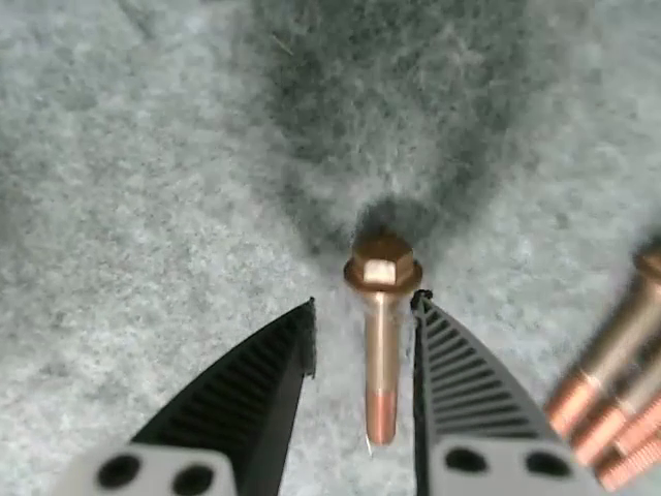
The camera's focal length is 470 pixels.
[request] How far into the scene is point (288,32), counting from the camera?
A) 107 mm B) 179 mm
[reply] A
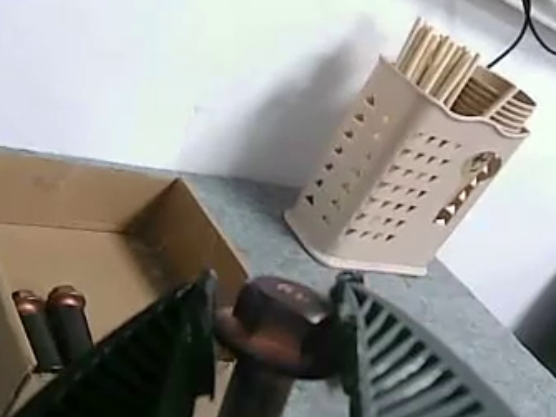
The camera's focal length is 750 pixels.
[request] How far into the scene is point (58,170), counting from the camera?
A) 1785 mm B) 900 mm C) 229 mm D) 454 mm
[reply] D
